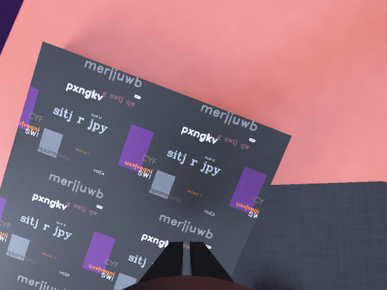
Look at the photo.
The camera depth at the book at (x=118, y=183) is 17.7 cm.
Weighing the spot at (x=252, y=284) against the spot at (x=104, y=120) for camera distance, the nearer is the spot at (x=104, y=120).
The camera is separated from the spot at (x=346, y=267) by 20.9 cm.
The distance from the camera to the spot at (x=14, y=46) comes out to 19.0 cm.
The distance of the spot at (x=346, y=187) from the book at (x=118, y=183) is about 14.7 cm.
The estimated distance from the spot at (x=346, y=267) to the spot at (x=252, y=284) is 6.5 cm.
